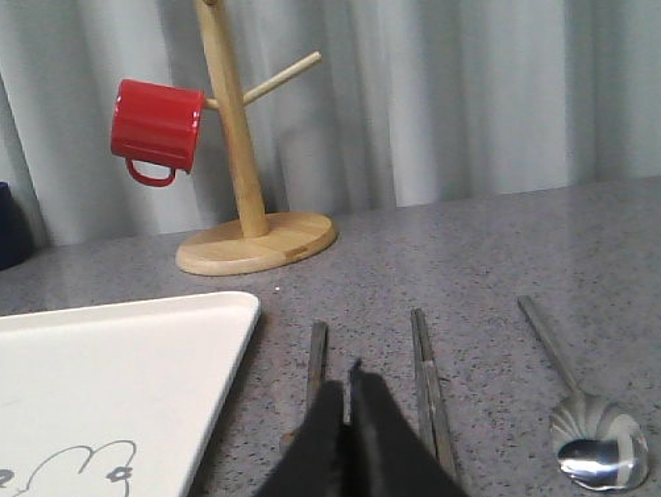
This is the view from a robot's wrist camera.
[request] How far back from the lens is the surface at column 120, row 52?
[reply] 25.9 inches
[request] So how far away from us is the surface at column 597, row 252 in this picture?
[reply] 18.9 inches
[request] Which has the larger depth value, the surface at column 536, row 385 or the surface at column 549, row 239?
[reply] The surface at column 549, row 239
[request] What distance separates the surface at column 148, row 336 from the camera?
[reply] 17.6 inches
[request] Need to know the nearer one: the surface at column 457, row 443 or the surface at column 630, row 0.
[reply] The surface at column 457, row 443
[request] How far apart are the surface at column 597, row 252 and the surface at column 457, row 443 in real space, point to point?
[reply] 9.9 inches
